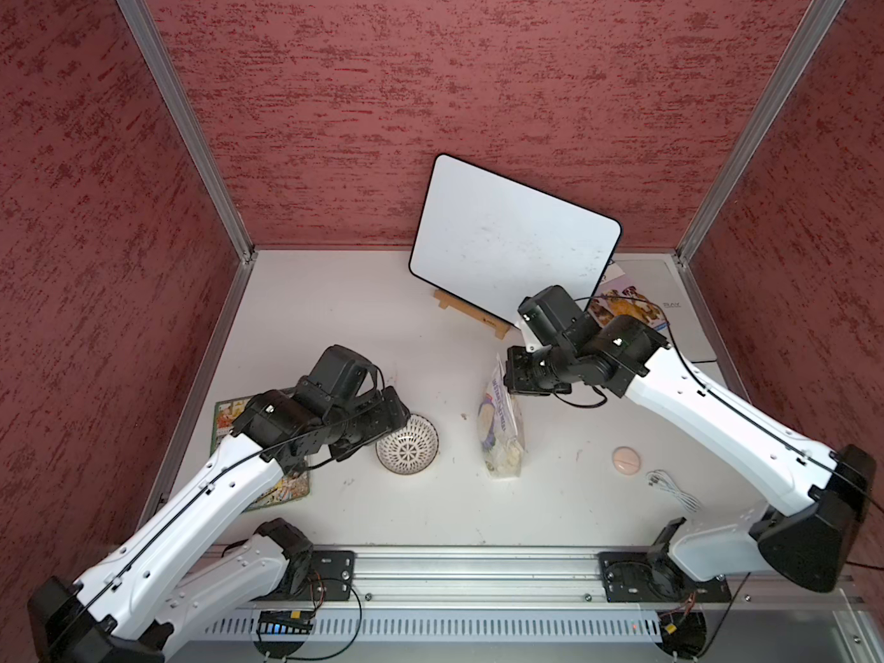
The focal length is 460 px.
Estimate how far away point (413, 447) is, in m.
0.878
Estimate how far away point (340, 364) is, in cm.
56.2
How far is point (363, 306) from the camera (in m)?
1.115
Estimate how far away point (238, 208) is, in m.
1.175
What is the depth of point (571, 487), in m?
0.856
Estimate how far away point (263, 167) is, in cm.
107.9
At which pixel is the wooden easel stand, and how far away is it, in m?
(446, 301), 1.073 m
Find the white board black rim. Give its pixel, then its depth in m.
(494, 242), 0.977 m
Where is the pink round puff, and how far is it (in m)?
(626, 460), 0.865 m
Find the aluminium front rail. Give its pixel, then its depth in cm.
(429, 567), 77.4 cm
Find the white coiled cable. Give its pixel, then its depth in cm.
(662, 479), 84.3 cm
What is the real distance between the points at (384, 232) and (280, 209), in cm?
26.9
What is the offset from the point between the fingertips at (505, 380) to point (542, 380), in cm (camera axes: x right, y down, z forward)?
3.5, -2.3, -12.1
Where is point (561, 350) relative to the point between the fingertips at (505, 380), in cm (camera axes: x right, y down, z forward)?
5.1, -7.0, -16.2
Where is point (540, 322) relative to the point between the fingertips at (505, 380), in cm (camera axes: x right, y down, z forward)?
2.1, -10.8, -17.4
